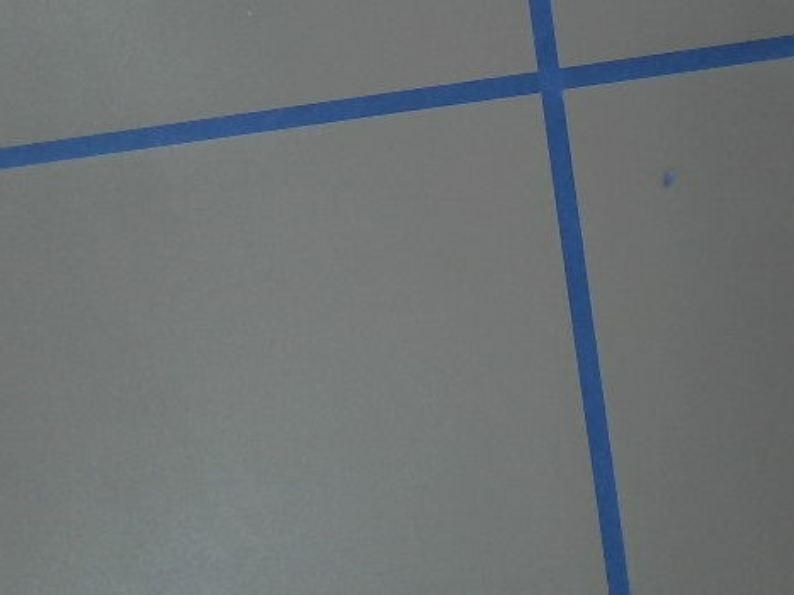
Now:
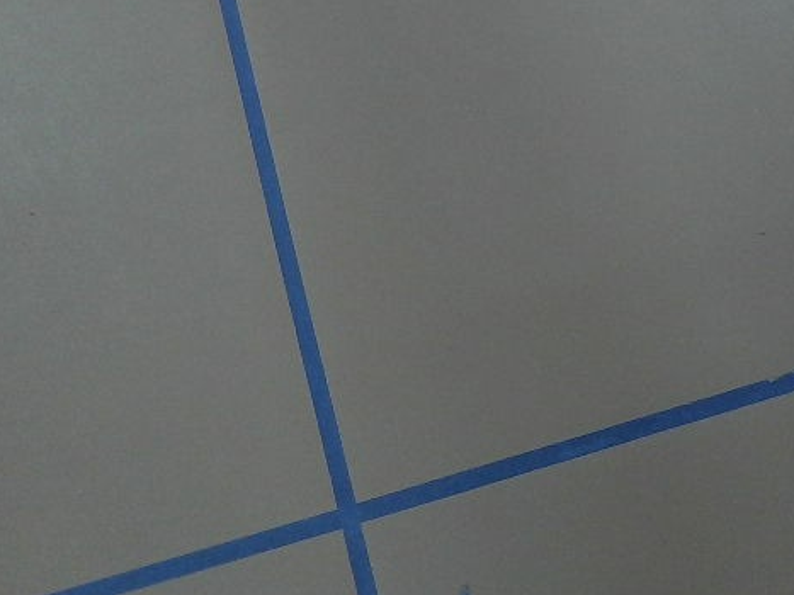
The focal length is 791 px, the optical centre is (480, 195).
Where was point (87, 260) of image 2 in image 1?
out of view
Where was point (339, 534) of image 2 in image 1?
[536, 98]
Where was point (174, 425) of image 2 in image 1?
out of view
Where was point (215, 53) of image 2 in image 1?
out of view
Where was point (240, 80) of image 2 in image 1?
out of view
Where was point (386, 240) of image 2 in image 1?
out of view
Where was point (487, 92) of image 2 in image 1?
out of view
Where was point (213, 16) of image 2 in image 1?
out of view
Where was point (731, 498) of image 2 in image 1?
out of view
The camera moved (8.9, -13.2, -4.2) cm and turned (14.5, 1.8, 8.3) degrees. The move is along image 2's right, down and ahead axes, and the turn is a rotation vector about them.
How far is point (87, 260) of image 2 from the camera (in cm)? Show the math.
In image 1: out of view, so can't triangulate
Depth: about 45.2 cm
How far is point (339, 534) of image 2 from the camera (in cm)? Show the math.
In image 1: (536, 98)
Lens distortion: small
Corrected for the turn = (536, 98) rotated by (-14.5, -1.8, -8.3) degrees = (511, 293)
Parallax in y = 293 - 534 = -241 px
Pixels from centre = 293 - 195 = 98 px
Depth = (focal length * move down - pixels from centre * move ahead) / parallax = (791 * (-13.2) - 98 * (-4.2)) / (-241) = (-10441.2 - (-411.6)) / (-241) = -10029.6 / (-241) = 41.6 cm
